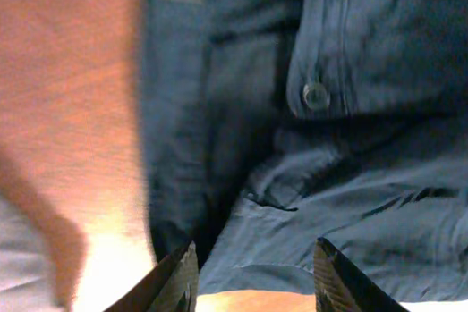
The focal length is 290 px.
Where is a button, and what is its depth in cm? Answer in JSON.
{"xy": [315, 93], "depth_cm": 20.1}
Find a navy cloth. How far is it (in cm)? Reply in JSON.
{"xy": [393, 170], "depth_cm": 21.1}
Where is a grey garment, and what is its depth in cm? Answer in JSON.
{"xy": [11, 264], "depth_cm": 18.2}
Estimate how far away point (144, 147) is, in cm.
19.8
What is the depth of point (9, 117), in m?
0.18
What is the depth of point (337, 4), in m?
0.18
